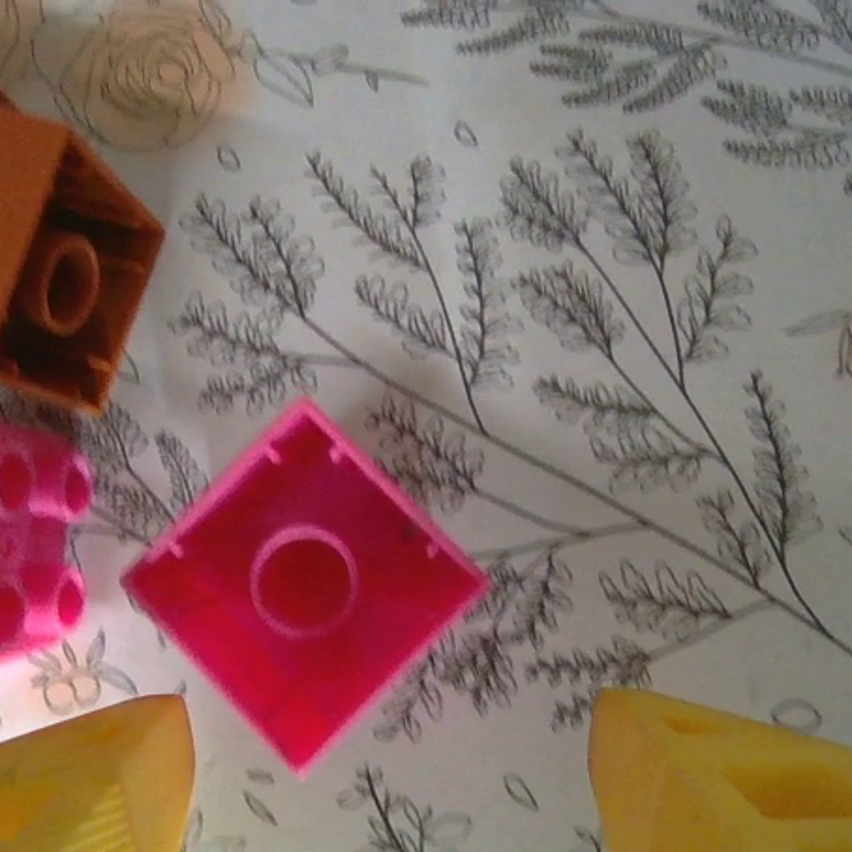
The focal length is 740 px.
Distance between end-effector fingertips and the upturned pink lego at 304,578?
Roughly 2.3 cm.
